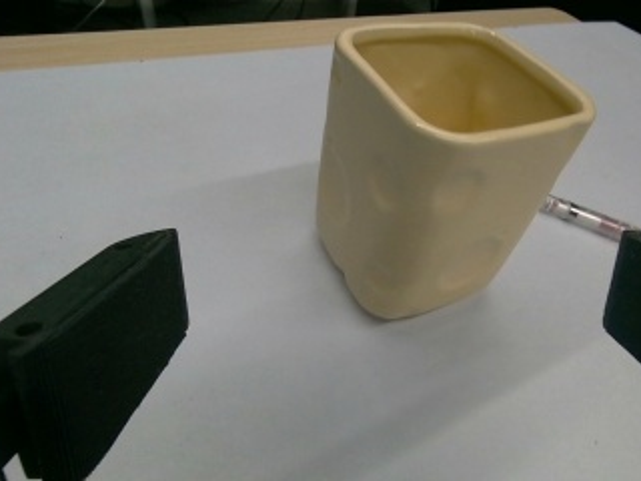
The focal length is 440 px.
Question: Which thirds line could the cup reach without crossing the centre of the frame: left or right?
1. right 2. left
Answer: 1.

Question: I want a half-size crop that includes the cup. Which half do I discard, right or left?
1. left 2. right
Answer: 1.

